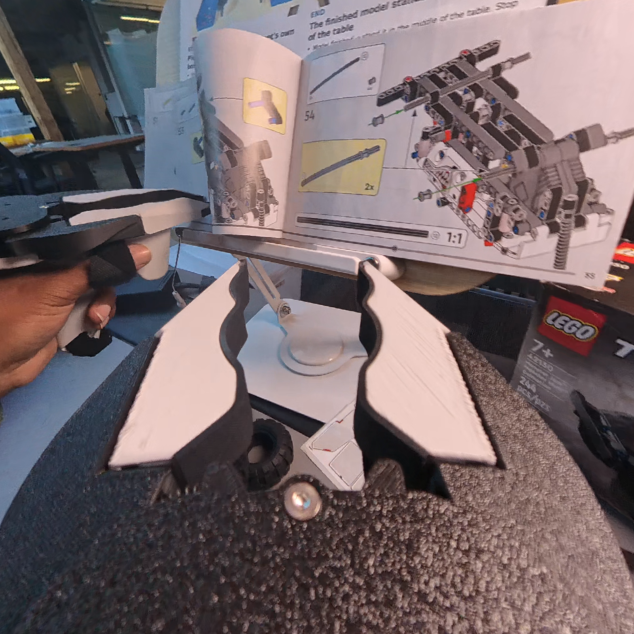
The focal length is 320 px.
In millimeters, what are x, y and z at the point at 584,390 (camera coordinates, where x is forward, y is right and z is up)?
(211, 168, -46)

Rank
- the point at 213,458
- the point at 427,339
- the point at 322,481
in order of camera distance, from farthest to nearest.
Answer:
the point at 322,481 → the point at 427,339 → the point at 213,458

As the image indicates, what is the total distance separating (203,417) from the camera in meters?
0.070

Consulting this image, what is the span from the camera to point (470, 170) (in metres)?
0.171

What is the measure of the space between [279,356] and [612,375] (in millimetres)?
282

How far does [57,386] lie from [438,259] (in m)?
0.440

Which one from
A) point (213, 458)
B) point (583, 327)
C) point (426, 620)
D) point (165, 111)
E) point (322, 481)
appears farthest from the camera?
point (165, 111)

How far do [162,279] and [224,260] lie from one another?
0.151 meters

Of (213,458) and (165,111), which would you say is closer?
(213,458)

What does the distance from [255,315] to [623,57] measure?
0.396 m

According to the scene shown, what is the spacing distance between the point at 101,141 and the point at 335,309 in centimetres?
334.4

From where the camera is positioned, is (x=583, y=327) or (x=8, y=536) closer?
(x=8, y=536)

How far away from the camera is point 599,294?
0.619ft

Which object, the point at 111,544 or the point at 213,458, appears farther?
the point at 213,458

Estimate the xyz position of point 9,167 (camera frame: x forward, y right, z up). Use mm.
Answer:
(2587, -2678, 1305)

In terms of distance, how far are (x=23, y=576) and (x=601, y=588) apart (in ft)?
0.275

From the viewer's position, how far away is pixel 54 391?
36.8 cm

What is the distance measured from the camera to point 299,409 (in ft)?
1.033

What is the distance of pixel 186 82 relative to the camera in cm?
26.8

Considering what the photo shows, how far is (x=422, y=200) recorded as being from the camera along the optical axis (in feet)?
0.605

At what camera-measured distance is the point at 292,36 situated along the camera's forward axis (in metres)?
0.214

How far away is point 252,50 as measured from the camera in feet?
0.637

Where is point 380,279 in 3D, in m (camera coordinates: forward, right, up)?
(0.119, 0.023, 0.014)
